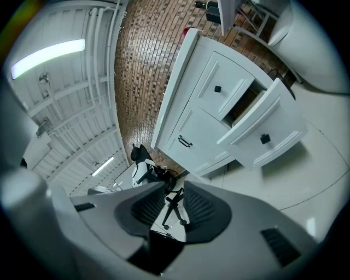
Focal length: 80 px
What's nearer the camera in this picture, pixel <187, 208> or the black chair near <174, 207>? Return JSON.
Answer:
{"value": "pixel <187, 208>"}
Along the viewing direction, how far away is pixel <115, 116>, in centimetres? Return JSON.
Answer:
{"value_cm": 233.3}
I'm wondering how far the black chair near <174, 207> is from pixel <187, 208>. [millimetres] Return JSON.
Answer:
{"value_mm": 1061}
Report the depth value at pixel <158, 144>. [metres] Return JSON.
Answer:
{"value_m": 0.901}
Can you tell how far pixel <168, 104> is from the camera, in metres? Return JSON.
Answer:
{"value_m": 0.505}
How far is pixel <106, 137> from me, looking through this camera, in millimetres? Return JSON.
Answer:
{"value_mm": 2860}
